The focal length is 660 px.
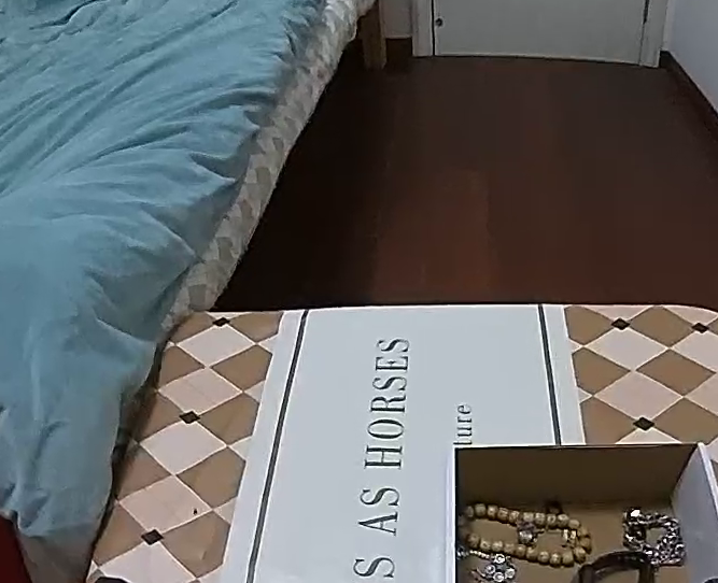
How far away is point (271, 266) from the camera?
1.450 meters

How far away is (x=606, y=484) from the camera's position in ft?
1.422

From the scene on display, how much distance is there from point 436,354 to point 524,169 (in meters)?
1.231

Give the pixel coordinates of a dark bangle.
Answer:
(610, 582)

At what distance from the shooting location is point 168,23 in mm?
1102

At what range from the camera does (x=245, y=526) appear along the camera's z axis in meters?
0.466

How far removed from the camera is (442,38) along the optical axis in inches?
92.81

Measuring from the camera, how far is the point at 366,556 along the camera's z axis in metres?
0.439

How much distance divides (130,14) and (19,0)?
0.632 metres

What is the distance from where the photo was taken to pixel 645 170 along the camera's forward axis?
1.679 metres

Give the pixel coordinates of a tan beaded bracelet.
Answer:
(524,528)

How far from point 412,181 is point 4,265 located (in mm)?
1293

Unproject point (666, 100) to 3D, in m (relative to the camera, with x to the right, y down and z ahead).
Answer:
(1.039, -0.695, 2.051)

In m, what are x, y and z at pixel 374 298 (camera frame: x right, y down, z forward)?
(0.030, 0.014, 1.345)

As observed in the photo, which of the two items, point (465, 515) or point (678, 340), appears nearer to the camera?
point (465, 515)

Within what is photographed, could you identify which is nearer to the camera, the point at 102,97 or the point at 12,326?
the point at 12,326

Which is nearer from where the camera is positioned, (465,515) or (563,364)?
(465,515)

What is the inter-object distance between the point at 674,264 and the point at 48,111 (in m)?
1.270

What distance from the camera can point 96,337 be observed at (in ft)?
1.674
